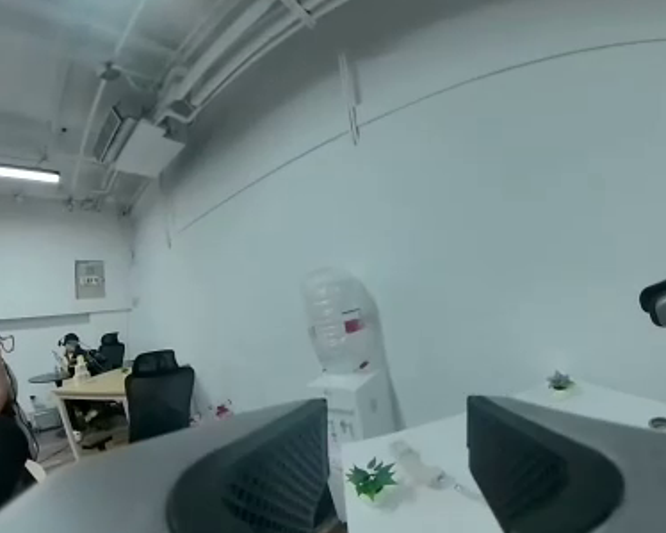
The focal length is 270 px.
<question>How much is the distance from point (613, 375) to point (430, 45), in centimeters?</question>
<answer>180.2</answer>
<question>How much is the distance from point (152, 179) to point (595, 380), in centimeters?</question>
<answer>479.3</answer>
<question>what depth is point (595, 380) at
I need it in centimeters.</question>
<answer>69.0</answer>
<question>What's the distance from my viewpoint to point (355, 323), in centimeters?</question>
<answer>122.2</answer>
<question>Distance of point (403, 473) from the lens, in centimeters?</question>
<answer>56.5</answer>
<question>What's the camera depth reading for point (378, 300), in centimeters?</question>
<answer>131.4</answer>
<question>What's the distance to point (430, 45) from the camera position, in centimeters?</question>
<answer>112.6</answer>
